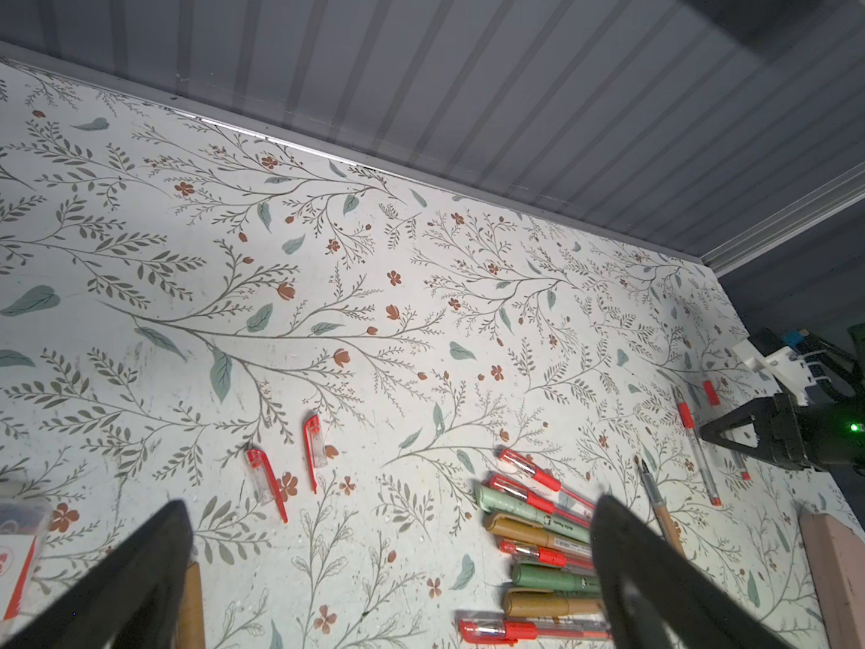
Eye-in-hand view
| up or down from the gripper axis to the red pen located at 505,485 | down |
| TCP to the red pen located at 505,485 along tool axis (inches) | 7.0 |
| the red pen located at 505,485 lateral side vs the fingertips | right |
